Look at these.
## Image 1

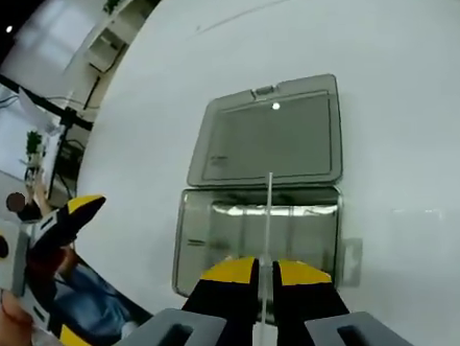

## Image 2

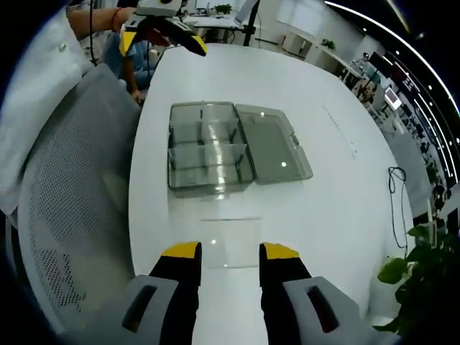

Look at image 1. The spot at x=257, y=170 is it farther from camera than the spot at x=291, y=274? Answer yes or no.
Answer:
yes
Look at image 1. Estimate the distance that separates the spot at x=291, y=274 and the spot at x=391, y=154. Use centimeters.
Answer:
15.5
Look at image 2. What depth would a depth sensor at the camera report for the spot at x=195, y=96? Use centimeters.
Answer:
32.4
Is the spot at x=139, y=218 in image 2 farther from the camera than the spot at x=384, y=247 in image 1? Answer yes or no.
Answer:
yes
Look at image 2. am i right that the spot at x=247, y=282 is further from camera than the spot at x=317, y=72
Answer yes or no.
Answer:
no
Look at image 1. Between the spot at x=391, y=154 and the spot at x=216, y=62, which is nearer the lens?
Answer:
spot at x=391, y=154
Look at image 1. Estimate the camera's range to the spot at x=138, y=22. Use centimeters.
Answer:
285.5
